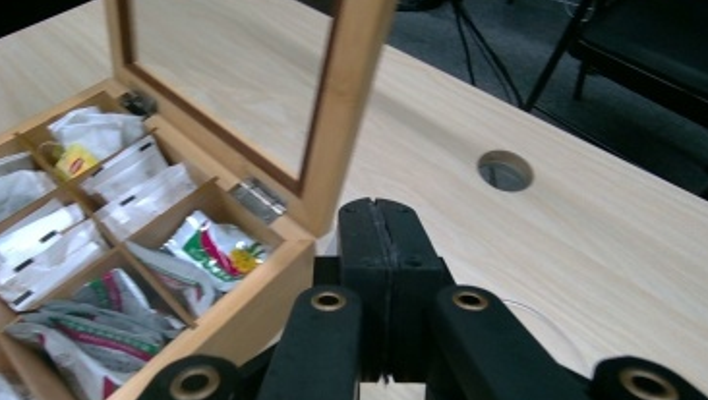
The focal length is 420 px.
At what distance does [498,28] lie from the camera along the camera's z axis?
1672 mm

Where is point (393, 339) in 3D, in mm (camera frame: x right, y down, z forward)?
(8, 27, 81)

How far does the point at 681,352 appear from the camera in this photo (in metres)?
0.292

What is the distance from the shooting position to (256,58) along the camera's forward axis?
0.472m

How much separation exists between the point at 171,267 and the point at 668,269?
1.178 ft

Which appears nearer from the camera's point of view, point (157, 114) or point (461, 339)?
point (461, 339)

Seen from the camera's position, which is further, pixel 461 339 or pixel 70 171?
pixel 70 171

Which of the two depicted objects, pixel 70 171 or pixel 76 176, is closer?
pixel 76 176

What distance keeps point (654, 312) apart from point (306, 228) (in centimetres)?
25.9

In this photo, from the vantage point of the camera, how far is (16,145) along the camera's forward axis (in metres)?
0.288

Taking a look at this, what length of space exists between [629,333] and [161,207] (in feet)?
1.096

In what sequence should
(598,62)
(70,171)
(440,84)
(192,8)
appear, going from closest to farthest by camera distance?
(70,171) → (440,84) → (192,8) → (598,62)

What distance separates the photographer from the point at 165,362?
19.9 centimetres

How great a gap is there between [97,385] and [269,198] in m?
0.134

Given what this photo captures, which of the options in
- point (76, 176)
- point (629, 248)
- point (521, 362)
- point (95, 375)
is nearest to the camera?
point (521, 362)

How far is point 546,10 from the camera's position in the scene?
69.21 inches

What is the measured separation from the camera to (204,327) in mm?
210

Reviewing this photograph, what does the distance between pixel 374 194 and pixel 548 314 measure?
0.160m

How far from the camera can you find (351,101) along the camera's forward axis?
0.196 m

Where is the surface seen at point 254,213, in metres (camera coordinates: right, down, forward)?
(-0.062, 0.008, 0.258)

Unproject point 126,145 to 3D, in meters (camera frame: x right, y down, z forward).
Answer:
(-0.169, -0.040, 0.304)

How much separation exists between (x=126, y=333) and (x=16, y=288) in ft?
0.248

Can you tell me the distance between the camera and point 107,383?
7.87 inches
